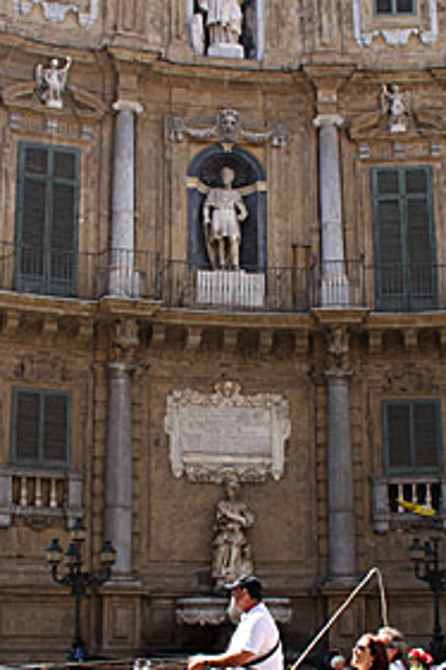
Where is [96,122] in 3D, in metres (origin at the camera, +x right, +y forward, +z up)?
(-2.45, 25.02, 4.11)

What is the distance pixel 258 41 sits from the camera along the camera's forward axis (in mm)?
26278

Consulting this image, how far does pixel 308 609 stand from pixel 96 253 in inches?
301

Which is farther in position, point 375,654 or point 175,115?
point 175,115

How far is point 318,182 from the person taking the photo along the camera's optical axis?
25333 millimetres

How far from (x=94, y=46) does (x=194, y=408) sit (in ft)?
24.3

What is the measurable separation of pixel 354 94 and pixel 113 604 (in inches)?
438

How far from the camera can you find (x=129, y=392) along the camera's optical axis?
23376mm

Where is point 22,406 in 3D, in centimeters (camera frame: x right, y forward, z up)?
(-356, 2297, -127)

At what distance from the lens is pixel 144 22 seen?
83.9 feet

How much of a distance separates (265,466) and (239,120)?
6.90m

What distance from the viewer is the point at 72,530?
21419 mm

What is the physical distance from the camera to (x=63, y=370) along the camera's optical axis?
2346 centimetres

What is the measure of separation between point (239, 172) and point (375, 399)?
5331 millimetres

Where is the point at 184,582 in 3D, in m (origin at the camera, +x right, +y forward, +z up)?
(-0.68, 23.11, -4.45)

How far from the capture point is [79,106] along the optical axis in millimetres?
24900

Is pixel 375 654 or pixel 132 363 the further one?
pixel 132 363

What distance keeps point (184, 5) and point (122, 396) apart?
8464mm

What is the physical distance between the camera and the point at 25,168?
24.3 metres

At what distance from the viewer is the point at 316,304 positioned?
80.2 ft
